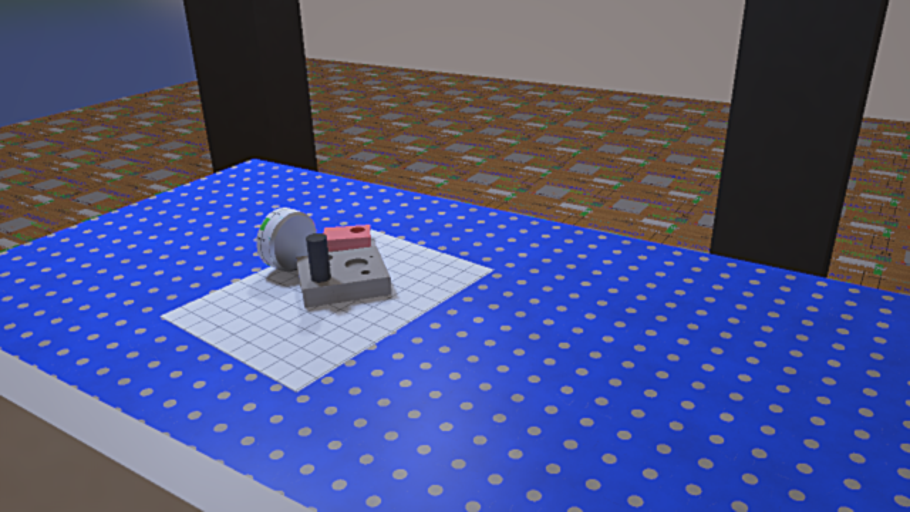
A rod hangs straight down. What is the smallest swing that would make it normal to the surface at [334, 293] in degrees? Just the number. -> 90
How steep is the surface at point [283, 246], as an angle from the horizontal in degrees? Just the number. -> 90
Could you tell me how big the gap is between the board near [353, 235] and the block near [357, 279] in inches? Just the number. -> 2
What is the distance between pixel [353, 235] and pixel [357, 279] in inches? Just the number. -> 6
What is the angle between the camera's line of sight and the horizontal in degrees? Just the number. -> 26
